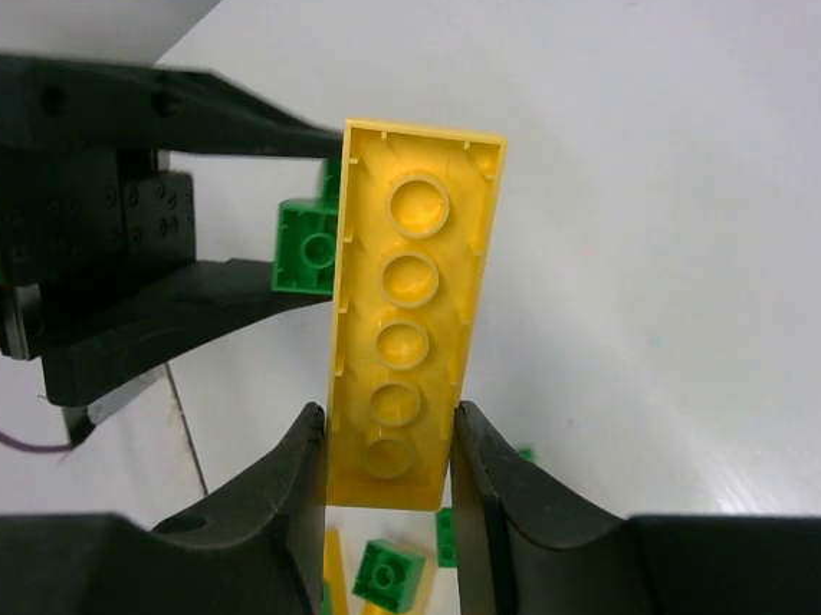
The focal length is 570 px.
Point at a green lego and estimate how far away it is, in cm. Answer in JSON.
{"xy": [387, 579], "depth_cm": 32.1}
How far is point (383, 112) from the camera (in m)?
0.467
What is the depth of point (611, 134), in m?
0.376
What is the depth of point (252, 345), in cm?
45.6
